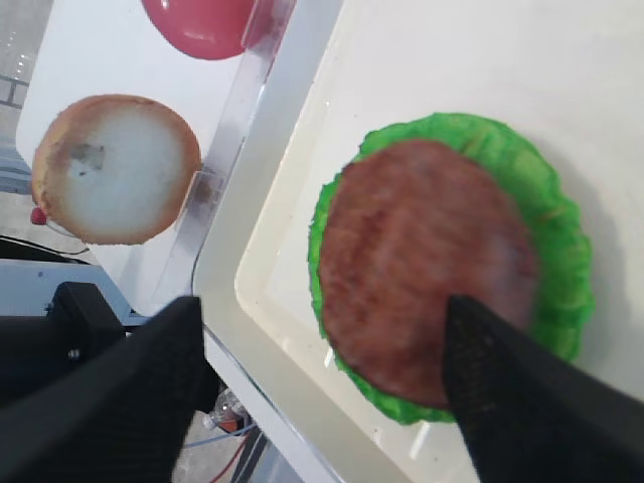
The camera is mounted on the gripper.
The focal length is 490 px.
Query: Estimate depth: the surface at (146, 379). Measure in cm. Roughly is fine. Digits only.
Result: 9
Query: Identify the one closer to the camera: the brown meat patty @ (423, 262) or the surface at (52, 268).
Result: brown meat patty @ (423, 262)
Query: How much distance separates the camera from the surface at (525, 23)? Measure in cm. Roughly is fine. Digits only.
Result: 20
